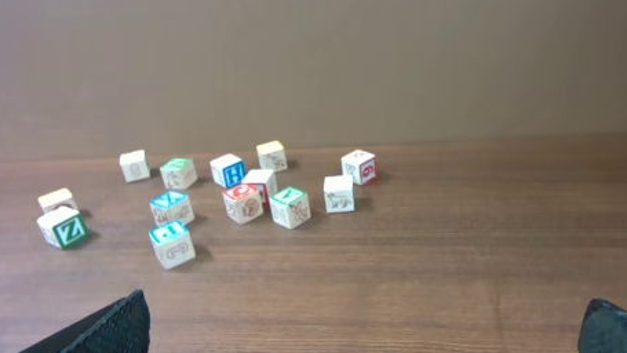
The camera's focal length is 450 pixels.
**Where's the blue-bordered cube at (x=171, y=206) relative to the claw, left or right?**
My answer: left.

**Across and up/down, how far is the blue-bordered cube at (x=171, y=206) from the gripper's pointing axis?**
Shift 8.0 inches left and 6.7 inches down.

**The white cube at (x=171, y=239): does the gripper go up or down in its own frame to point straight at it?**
Move down.

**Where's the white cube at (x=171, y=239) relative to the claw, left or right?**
My answer: left.

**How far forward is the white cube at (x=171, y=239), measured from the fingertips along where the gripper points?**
That'd be 10.6 inches.

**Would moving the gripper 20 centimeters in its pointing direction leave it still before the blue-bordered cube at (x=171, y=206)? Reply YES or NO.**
YES.

